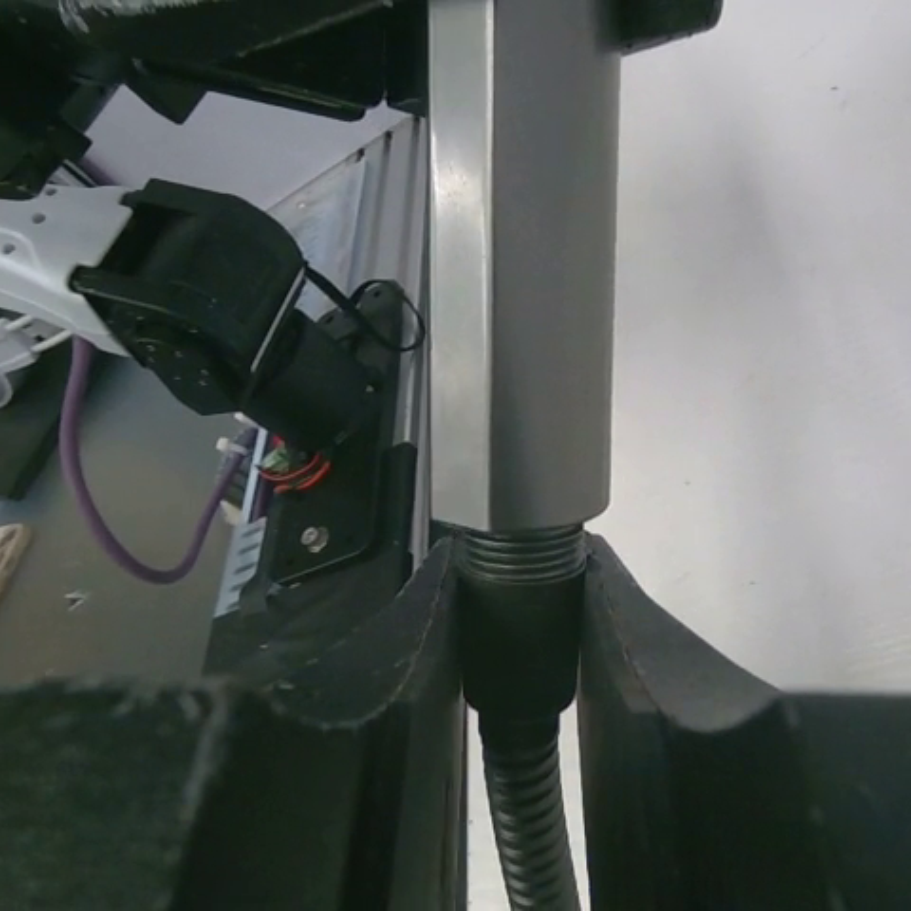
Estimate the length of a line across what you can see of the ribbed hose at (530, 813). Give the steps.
Actual span ≈ 1.2 cm
Endpoints: (492, 818), (561, 810)
Span in pixels = √((561 - 492)² + (818 - 810)²) = 69 px
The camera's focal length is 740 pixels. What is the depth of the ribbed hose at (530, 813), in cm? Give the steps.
Distance from the camera = focal length · actual span / span in pixels = 740 · 1.2 / 69 = 12.9 cm
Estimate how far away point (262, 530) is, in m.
0.420
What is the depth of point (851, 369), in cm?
28.0
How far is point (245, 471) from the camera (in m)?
0.467
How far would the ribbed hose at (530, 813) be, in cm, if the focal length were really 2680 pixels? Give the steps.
Distance from the camera = focal length · actual span / span in pixels = 2680 · 1.2 / 69 = 46.6 cm
